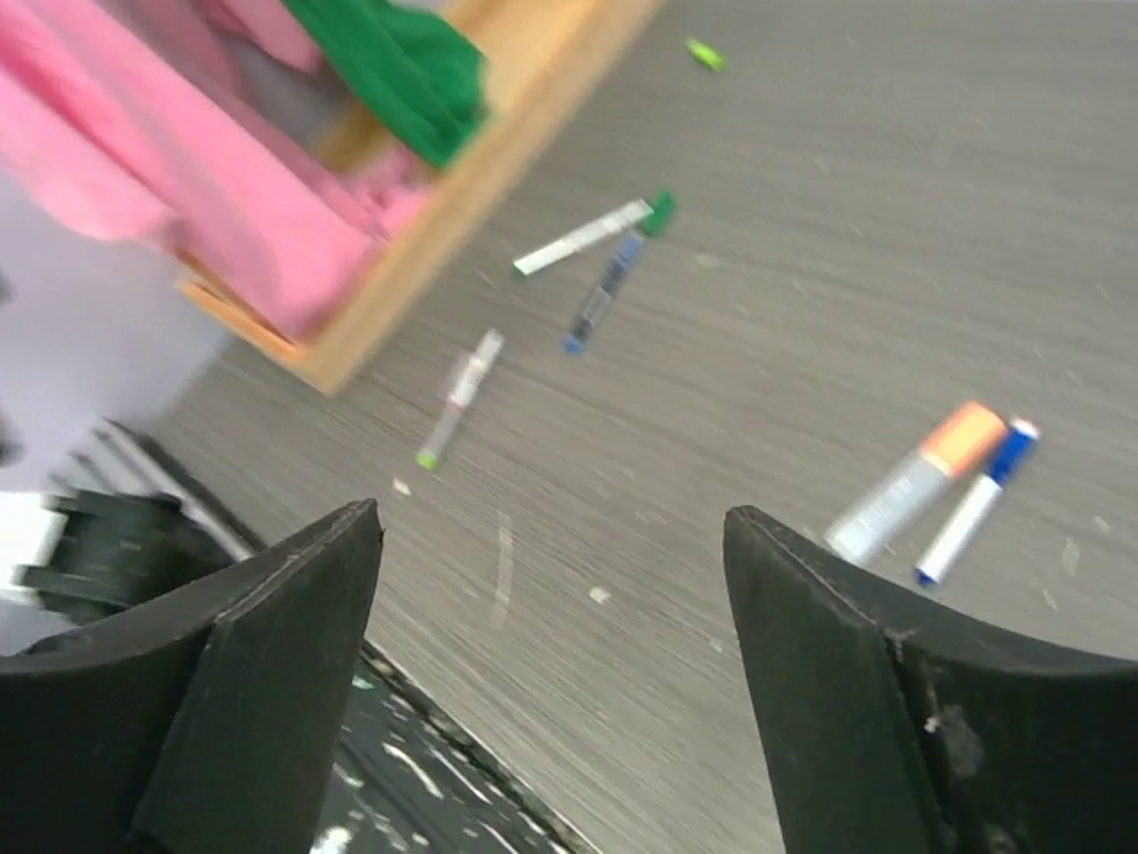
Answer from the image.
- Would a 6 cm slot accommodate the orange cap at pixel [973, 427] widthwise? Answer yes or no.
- Yes
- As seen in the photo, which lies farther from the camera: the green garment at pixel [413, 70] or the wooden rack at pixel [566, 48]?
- I'd go with the wooden rack.
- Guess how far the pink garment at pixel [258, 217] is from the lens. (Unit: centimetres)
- Around 51.9 cm.
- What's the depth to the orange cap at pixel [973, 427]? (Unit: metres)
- The camera is 0.392 m from the orange cap at pixel [973, 427].
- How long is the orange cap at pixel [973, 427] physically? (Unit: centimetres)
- Somewhere around 4.5 cm.
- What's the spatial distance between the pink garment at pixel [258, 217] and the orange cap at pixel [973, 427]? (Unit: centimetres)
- The distance is about 50.2 cm.
